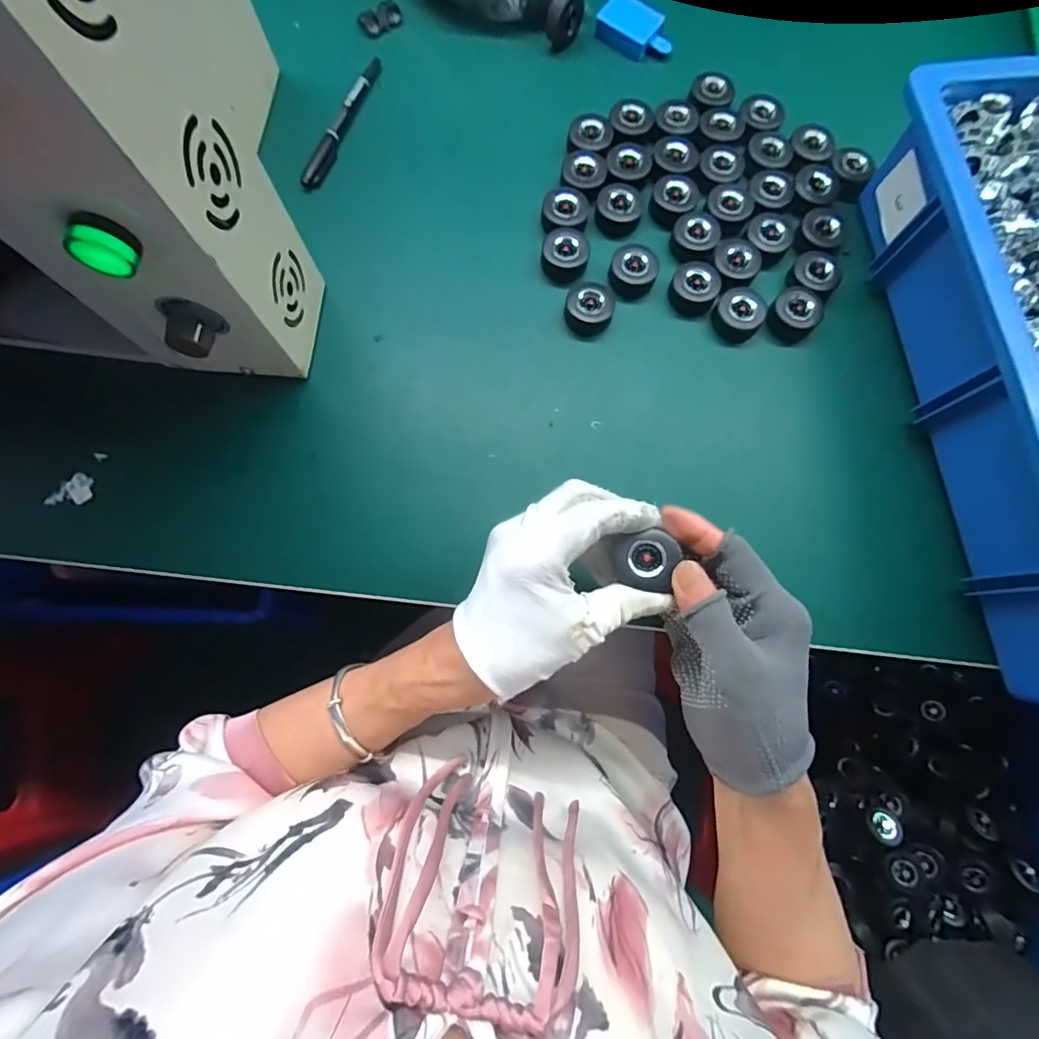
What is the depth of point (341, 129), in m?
0.429
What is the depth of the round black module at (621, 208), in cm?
41.7
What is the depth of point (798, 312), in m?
0.389
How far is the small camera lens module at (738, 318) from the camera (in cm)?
39.9
